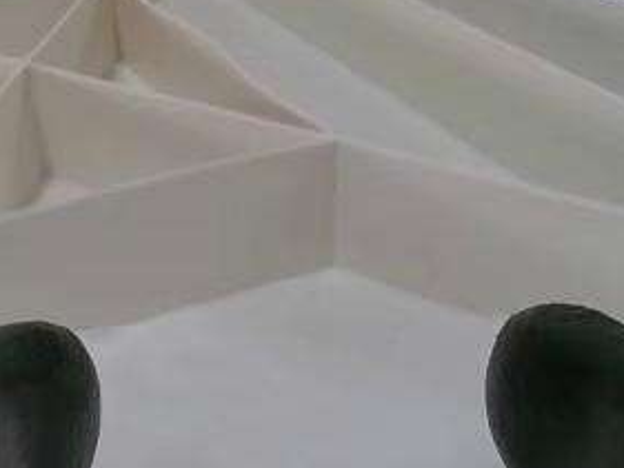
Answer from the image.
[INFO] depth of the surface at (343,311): 21 cm
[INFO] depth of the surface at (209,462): 17 cm
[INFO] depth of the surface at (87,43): 30 cm
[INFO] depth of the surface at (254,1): 39 cm
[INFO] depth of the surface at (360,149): 21 cm
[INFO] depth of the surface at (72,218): 19 cm
